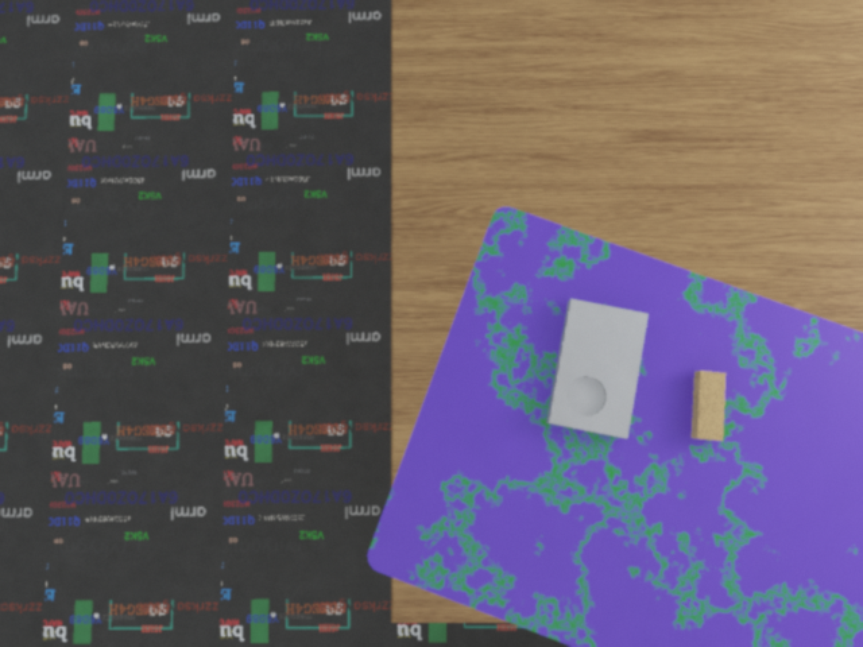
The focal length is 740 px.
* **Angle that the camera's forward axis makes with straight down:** 7 degrees
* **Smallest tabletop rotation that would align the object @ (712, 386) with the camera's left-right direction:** 85 degrees
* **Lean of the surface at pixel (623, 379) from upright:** 90 degrees
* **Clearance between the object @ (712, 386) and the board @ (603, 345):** 6 cm
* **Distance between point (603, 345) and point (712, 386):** 11 cm
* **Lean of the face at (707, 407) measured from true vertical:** 90 degrees
